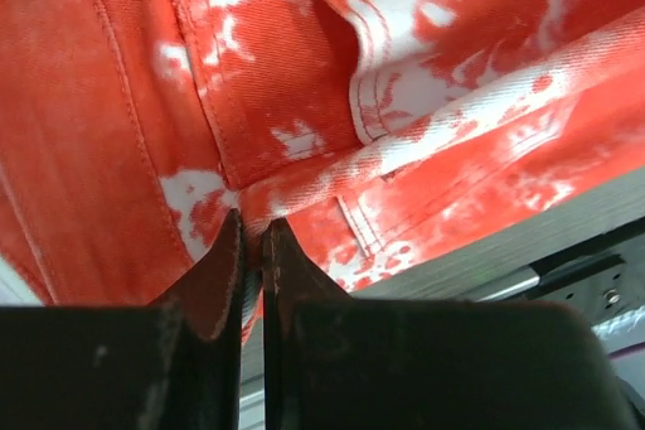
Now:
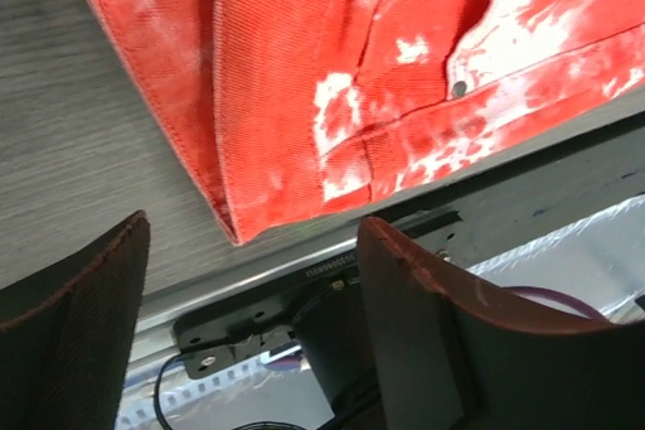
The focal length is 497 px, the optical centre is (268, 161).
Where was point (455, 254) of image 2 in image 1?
[625, 292]
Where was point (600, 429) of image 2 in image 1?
on the gripper
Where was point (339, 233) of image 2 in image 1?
[513, 277]
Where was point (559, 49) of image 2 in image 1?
out of view
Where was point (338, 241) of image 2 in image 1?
[513, 283]
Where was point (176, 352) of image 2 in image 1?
hidden
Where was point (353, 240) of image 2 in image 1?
[526, 282]
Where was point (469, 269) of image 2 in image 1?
out of view
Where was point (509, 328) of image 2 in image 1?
on the gripper
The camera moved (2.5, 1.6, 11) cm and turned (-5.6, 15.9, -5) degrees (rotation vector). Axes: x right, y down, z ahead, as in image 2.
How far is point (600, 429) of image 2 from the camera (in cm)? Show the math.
Same point in image 1: it moves with the camera, so can't triangulate
Depth ≈ 5.0 cm
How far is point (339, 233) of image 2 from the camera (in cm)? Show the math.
Same point in image 1: (513, 277)
Lens distortion: small
Corrected for the turn = (513, 277) rotated by (5.6, -15.9, 5) degrees = (348, 232)
Shift in x = 348 − 339 = 9 px, too small to triangulate
Depth ≈ 29.4 cm
